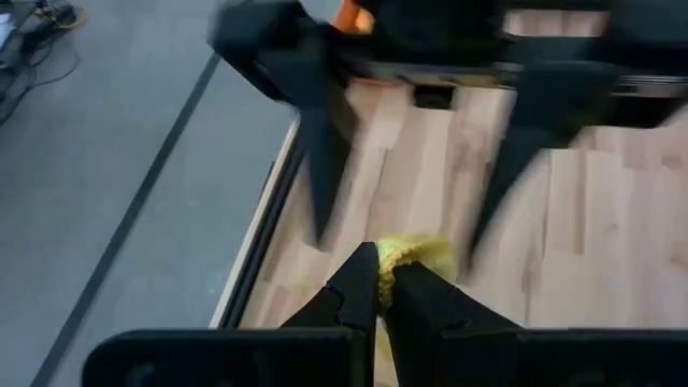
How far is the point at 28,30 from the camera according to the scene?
236.7cm

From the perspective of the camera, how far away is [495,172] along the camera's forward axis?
119 millimetres

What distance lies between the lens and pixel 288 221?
1.700ft

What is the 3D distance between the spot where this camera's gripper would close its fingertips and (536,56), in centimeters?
9.2

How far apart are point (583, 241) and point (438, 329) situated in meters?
0.47

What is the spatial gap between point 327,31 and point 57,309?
1.92 m

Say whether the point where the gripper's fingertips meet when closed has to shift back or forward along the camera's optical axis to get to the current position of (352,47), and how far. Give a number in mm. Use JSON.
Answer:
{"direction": "forward", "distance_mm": 39}

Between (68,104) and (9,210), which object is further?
(68,104)

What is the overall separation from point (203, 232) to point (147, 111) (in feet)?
2.90

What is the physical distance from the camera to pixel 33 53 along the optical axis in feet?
7.75

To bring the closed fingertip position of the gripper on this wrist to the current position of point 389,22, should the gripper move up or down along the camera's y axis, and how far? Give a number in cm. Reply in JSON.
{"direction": "up", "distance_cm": 8.7}

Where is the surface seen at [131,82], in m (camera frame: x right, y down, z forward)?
(-1.278, -0.680, 2.048)

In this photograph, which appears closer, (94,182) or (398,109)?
(398,109)

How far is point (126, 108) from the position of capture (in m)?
1.96

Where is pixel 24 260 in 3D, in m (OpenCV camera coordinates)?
(-1.533, 0.304, 1.636)

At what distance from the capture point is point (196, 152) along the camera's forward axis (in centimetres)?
172.4

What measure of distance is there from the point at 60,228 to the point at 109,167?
365mm

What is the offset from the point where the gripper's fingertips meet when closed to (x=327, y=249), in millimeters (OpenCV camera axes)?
(-38, 56, 380)

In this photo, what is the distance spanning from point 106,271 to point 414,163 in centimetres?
158.6

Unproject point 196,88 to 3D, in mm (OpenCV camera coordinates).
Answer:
(-836, -599, 1922)

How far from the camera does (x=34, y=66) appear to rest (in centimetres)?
229.3

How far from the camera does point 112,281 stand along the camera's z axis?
150.2 cm

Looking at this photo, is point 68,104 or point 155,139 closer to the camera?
point 155,139

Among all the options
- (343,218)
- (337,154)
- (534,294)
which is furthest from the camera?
(343,218)

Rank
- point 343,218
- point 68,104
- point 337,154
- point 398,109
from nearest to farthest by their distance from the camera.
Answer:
point 337,154 → point 343,218 → point 398,109 → point 68,104

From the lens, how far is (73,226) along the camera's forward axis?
1.67 metres

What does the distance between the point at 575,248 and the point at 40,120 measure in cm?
270.9
